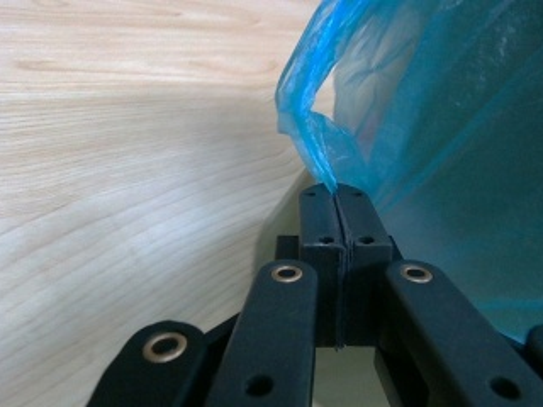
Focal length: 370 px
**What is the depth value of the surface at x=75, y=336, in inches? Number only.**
6.2

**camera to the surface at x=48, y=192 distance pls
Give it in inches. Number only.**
7.3

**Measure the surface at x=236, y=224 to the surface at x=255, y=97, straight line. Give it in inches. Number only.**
5.1

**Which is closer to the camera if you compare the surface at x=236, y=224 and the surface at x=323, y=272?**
surface at x=323, y=272

